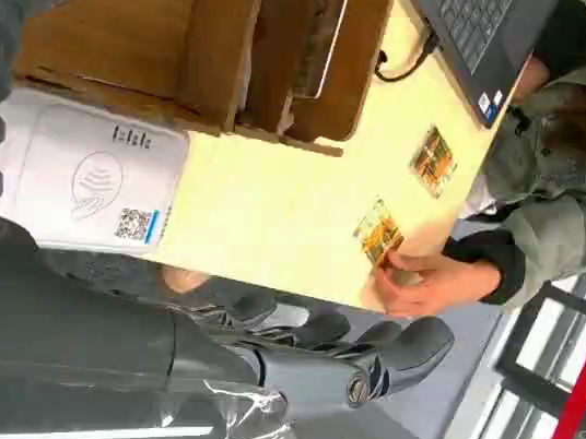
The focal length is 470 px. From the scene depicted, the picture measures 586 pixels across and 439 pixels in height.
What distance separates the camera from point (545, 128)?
73.9cm

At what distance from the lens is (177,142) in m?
0.298

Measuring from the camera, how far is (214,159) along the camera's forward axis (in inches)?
13.74

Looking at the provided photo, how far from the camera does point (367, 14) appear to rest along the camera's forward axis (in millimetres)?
225

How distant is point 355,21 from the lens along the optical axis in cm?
23.0

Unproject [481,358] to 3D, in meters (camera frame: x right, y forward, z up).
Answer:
(1.219, 2.983, -0.901)

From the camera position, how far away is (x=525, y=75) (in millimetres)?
713

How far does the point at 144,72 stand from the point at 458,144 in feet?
1.385

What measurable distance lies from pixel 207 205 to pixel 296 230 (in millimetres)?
105

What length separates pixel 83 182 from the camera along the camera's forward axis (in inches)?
10.54

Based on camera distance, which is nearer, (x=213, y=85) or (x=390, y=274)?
(x=213, y=85)

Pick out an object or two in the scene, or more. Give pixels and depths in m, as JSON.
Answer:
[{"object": "white card sensor", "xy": [89, 181], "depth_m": 0.269}, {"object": "wooden divided box", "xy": [219, 35], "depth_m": 0.232}]

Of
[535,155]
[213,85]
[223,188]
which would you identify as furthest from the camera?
[535,155]

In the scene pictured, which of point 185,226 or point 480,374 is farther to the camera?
point 480,374

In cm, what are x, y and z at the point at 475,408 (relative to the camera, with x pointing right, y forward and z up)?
(120.4, 305.6, -125.4)

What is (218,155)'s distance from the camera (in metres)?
0.349

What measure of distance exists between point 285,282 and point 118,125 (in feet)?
0.764

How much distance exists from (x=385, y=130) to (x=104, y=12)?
294 mm
